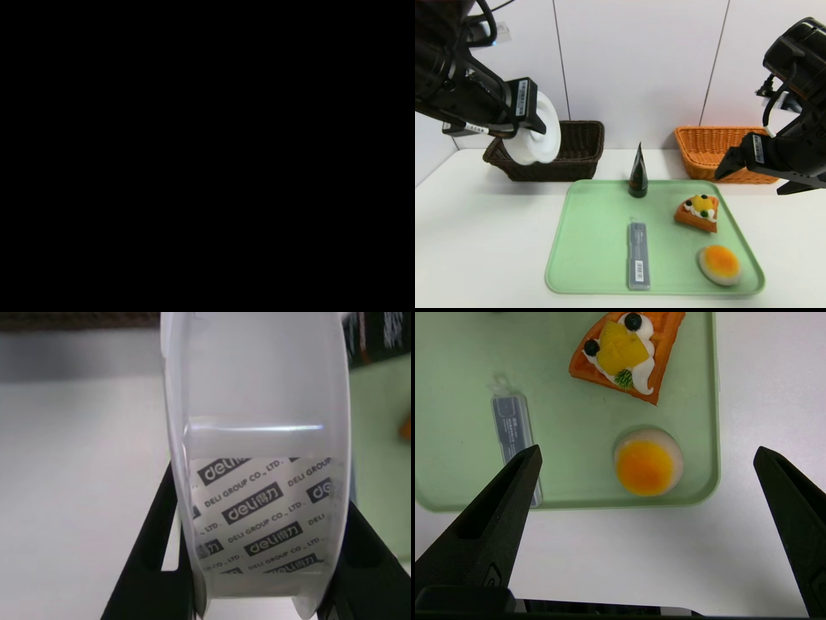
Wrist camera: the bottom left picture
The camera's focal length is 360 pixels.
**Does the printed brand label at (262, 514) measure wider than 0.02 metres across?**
yes

